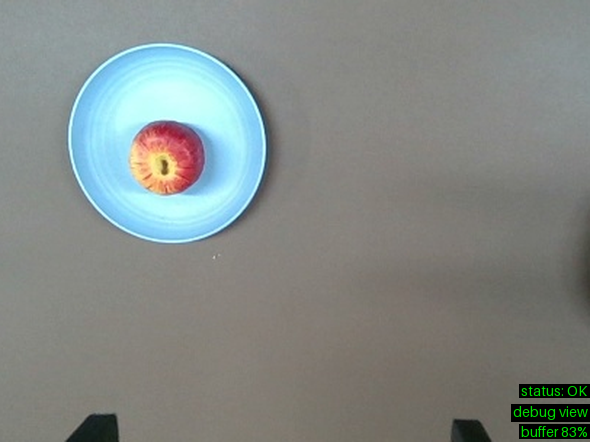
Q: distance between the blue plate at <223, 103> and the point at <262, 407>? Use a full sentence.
The vector from the blue plate at <223, 103> to the point at <262, 407> has a length of 35 centimeters.

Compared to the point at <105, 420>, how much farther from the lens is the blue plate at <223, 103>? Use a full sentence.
The blue plate at <223, 103> is farther from the camera than the point at <105, 420> by 44 centimeters.

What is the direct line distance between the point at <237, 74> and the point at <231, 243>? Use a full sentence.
The direct distance between the point at <237, 74> and the point at <231, 243> works out to 18 centimeters.

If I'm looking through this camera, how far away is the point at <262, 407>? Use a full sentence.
Measured from the camera, the point at <262, 407> is 65 centimeters away.

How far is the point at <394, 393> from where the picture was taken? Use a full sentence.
The estimated depth of the point at <394, 393> from the camera is 64 centimeters.

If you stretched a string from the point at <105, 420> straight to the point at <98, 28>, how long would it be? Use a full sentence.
The real-world distance between the point at <105, 420> and the point at <98, 28> is approximately 52 centimeters.

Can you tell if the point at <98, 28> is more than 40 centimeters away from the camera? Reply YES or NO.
YES

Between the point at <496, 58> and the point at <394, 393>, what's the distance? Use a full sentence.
The straight-line distance between the point at <496, 58> and the point at <394, 393> is 38 centimeters.

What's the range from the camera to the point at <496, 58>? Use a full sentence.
The point at <496, 58> has a depth from the camera of 57 centimeters.

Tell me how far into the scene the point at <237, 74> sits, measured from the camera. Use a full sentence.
Relative to the camera, the point at <237, 74> sits at a depth of 58 centimeters.

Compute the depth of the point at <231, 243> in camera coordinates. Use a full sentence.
The depth at the point at <231, 243> is 61 centimeters.

